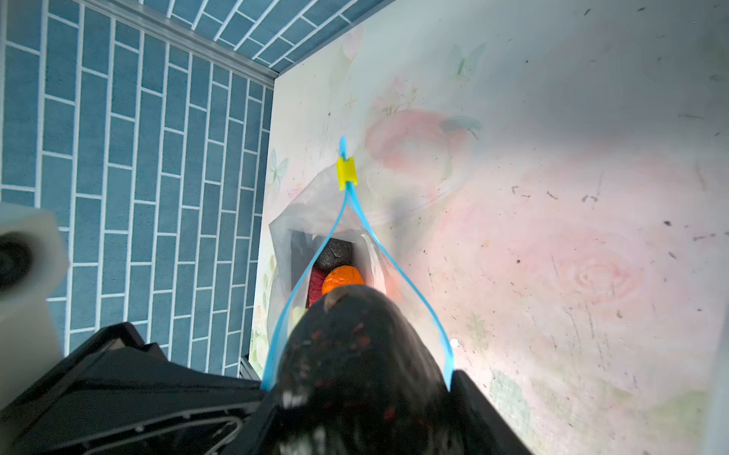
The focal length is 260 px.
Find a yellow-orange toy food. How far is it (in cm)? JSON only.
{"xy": [345, 275], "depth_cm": 34.7}
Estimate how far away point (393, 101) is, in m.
0.354
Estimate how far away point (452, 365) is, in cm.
26.6
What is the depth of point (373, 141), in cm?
37.9
